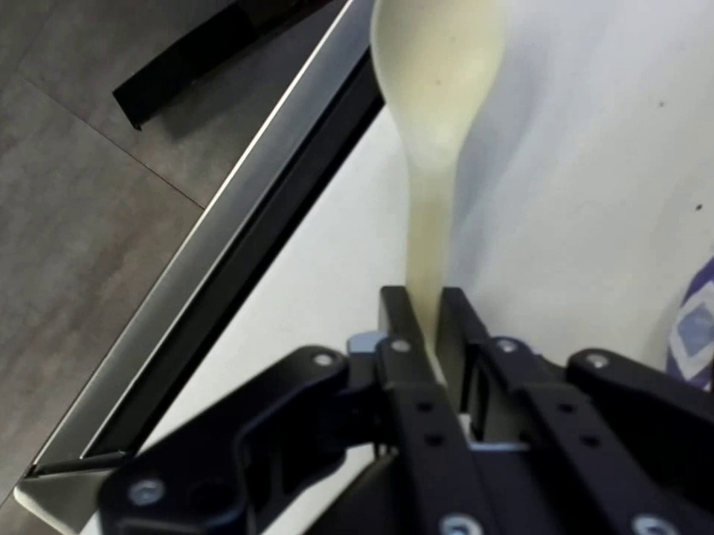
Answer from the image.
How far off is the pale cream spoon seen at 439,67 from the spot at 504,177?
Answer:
About 5 cm.
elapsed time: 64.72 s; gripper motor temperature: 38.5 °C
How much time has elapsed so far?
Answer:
64.72 s
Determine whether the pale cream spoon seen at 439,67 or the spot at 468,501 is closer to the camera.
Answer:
The spot at 468,501.
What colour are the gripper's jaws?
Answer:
Black
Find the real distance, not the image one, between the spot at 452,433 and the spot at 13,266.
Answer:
About 120 cm.
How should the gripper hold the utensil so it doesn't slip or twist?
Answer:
Keep a firm, steady grip on its narrow handle, without squeezing hard enough to bend it.
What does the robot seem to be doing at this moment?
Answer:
Holding a spoon over a white surface
